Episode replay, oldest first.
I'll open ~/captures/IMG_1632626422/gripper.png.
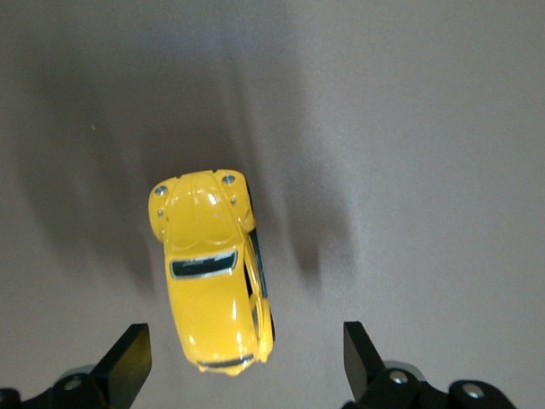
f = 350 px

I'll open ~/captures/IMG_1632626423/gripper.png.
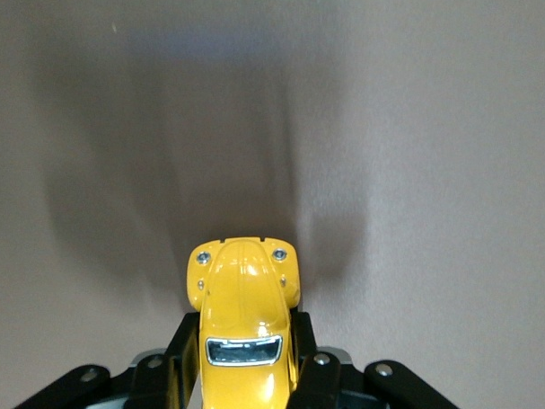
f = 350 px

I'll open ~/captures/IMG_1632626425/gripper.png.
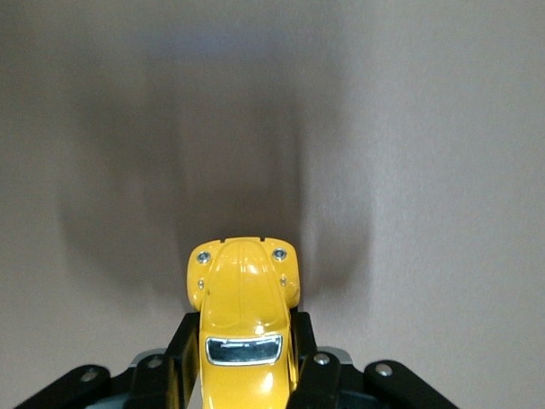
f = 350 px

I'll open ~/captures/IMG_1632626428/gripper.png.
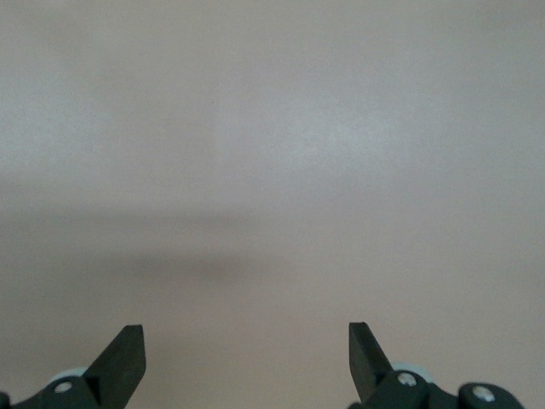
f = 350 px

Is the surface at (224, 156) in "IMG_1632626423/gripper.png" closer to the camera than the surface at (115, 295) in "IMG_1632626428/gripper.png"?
Yes.
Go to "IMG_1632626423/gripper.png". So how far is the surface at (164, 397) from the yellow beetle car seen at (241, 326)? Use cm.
3.8 cm.
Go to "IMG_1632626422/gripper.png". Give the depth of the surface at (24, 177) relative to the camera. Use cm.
16.6 cm.
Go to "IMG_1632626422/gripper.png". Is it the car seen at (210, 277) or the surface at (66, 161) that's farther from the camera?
The surface at (66, 161).
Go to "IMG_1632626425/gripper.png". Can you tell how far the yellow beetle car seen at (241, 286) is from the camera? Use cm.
12.7 cm.
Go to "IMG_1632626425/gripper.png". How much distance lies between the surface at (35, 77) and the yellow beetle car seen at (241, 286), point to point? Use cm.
12.2 cm.
